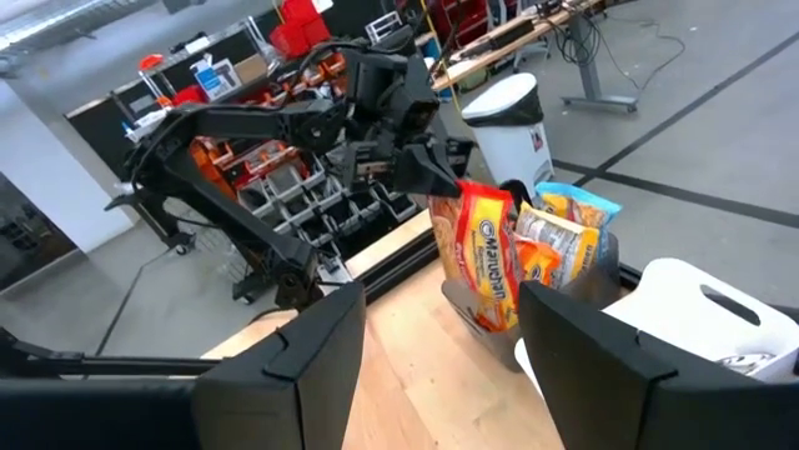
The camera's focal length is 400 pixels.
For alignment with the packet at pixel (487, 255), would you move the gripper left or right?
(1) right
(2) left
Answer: 1
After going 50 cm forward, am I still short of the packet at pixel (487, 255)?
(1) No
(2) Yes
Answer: 1
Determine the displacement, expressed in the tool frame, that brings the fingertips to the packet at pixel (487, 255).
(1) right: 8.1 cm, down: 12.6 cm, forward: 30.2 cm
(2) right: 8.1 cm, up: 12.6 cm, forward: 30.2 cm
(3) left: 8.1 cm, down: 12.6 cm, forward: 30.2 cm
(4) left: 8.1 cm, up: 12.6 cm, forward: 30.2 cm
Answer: 1
